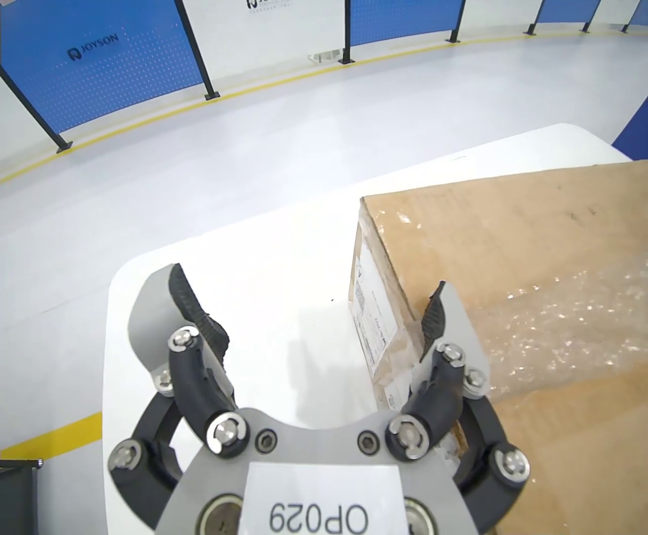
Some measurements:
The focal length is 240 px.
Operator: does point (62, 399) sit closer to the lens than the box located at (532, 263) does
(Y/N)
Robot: N
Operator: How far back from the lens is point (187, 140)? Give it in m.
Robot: about 1.797 metres
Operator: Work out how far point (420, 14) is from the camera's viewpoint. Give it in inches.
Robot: about 92.8 inches
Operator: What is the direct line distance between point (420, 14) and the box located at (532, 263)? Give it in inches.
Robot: about 145.4 inches
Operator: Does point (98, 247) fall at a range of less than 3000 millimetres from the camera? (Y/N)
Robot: Y
